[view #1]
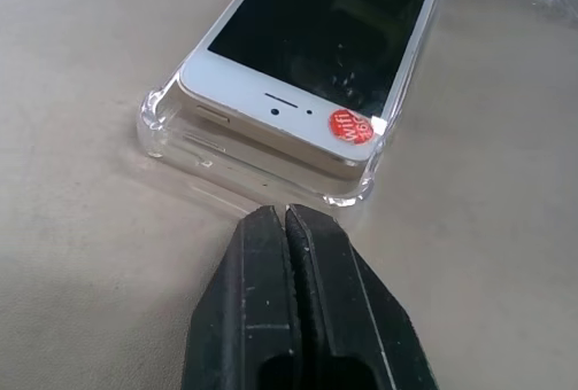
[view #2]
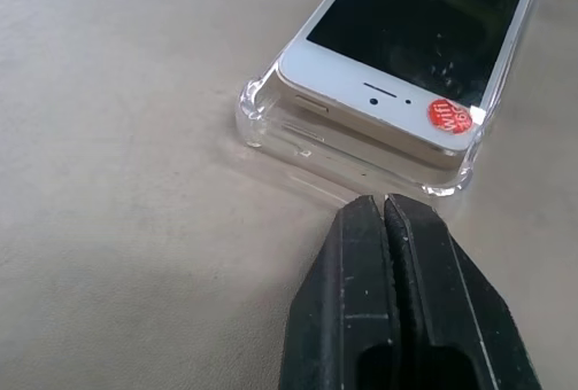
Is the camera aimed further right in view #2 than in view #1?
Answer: No
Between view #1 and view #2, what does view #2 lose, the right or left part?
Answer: Right
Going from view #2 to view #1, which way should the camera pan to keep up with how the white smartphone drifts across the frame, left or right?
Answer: Left
